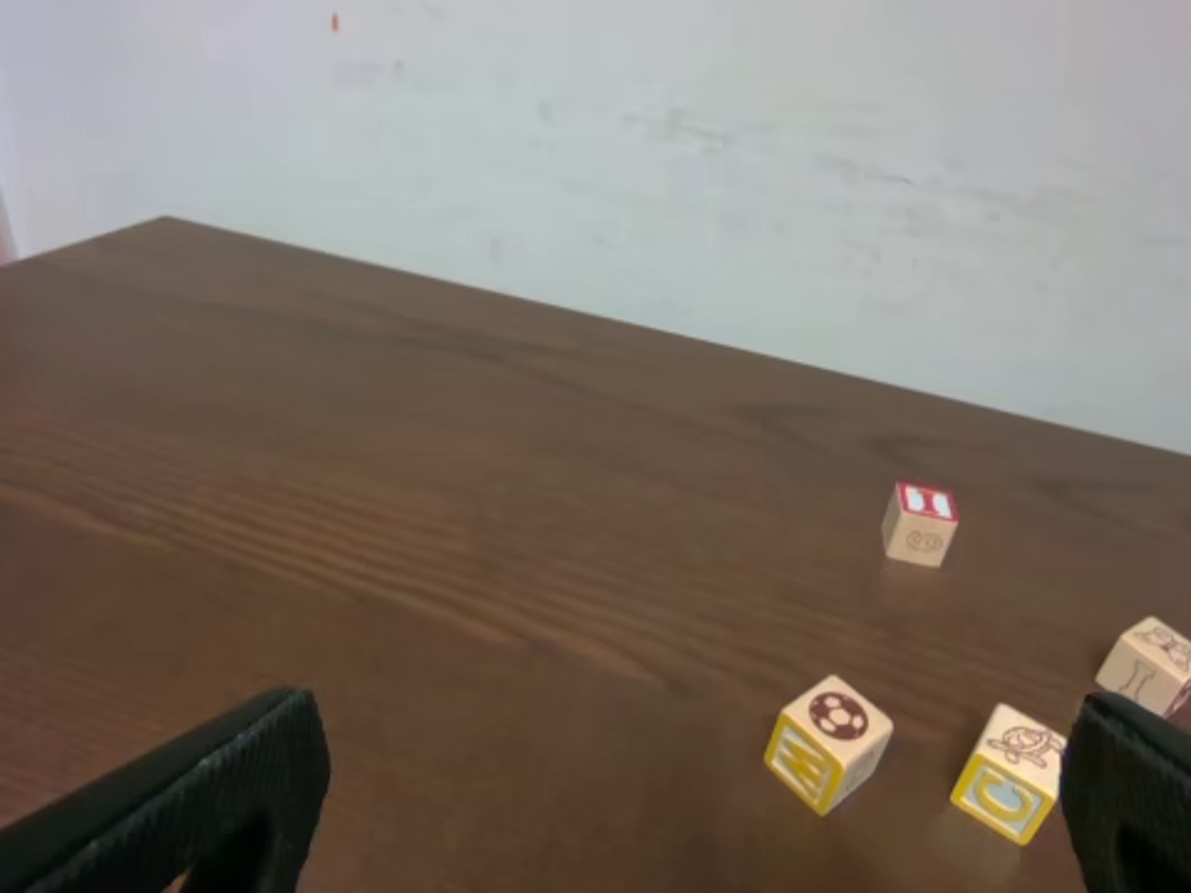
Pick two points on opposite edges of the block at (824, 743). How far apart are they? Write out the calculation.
Physical size: about 4.2 cm
Edge pixels: (786, 785), (865, 699)
Apparent size = sqrt((865 - 786)^2 + (785 - 699)^2) = 117 px
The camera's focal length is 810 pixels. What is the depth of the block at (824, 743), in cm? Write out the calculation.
Distance = focal length * physical size / apparent size = 810 * 4.2 / 117 = 29.1 cm
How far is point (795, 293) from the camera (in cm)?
61.5
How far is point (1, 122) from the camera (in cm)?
66.8
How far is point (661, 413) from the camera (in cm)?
51.8
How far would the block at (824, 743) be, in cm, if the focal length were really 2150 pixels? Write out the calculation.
Distance = focal length * physical size / apparent size = 2150 * 4.2 / 117 = 77.2 cm
